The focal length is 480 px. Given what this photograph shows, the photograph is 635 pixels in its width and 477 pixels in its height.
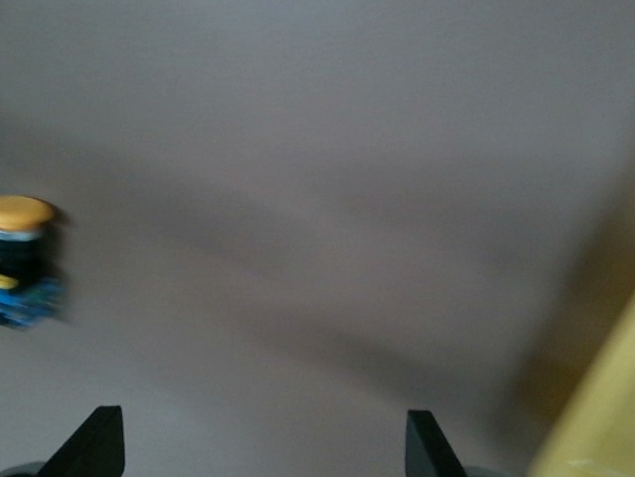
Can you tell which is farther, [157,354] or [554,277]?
[157,354]

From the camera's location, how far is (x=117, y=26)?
25.2cm

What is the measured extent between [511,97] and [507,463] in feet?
0.668

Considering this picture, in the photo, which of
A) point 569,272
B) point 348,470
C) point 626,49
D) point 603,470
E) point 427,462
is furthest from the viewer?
point 348,470

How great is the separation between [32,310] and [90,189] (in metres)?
0.086

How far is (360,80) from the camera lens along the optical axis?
9.23 inches

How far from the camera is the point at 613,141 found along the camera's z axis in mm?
219

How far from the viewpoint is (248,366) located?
300mm

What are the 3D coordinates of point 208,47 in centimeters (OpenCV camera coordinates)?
(-5.6, -9.8, 24.5)

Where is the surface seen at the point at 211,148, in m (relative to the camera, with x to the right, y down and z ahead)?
(-0.058, -0.049, 0.261)

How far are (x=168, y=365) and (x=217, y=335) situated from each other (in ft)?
0.150

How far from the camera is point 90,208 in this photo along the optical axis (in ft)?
0.951

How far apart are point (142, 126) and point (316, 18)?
0.112m

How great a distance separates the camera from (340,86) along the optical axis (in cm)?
23.7

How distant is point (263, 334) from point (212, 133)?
4.76 inches

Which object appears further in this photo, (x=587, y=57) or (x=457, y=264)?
(x=457, y=264)

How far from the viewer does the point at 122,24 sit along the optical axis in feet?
0.825

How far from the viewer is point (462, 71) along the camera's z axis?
22.4 cm

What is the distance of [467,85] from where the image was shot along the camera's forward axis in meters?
0.225

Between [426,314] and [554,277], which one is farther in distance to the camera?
[426,314]

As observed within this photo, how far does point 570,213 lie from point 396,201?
3.22 inches

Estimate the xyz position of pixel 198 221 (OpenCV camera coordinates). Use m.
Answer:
(-0.069, -0.010, 0.276)

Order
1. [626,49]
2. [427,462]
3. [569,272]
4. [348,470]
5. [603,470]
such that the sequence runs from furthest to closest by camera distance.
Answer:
[348,470]
[603,470]
[569,272]
[626,49]
[427,462]
